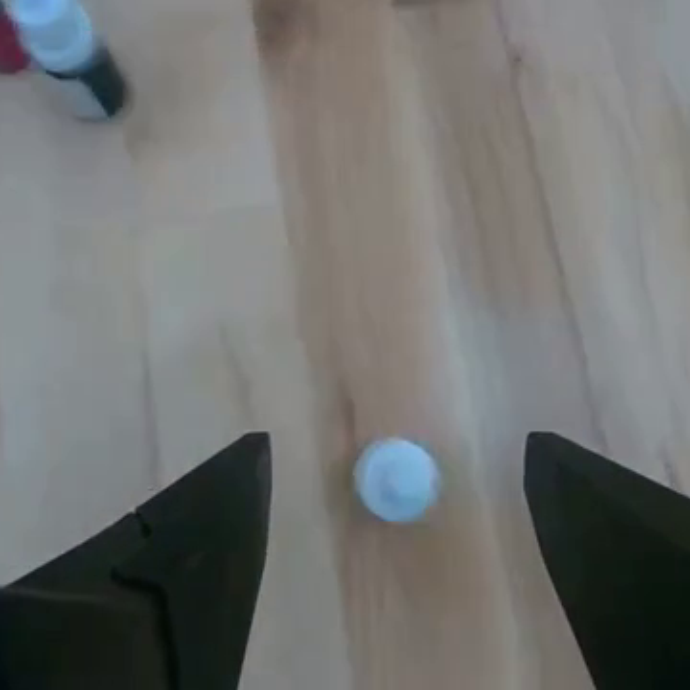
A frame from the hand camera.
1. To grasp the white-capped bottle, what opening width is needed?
0.019 m
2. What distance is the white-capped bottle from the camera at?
0.134 m
